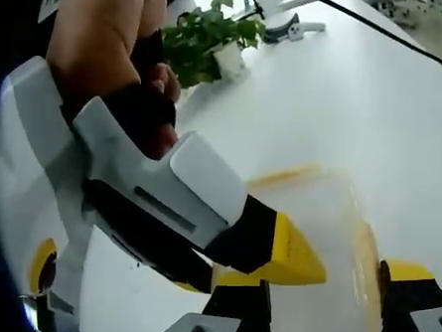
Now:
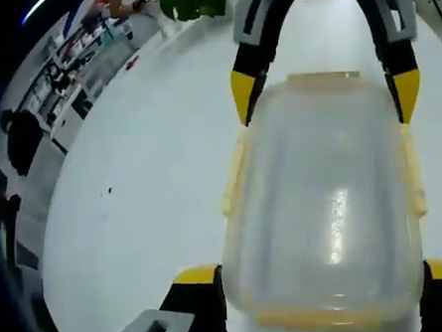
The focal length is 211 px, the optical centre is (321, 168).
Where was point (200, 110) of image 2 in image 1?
hidden
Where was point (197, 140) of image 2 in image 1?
hidden
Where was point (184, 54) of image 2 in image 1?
[190, 125]
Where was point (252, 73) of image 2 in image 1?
moved
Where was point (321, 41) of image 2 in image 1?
[313, 98]
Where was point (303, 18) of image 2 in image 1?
[295, 71]
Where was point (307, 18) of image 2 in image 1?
[299, 71]
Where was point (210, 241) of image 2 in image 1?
hidden
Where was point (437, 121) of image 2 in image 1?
out of view
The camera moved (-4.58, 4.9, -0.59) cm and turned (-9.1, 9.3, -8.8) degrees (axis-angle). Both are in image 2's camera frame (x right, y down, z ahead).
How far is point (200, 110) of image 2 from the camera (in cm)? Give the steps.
Same point in image 1: hidden, so can't triangulate
Depth ~ 26.8 cm
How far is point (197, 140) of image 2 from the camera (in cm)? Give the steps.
Same point in image 1: hidden, so can't triangulate
Depth ~ 23.9 cm
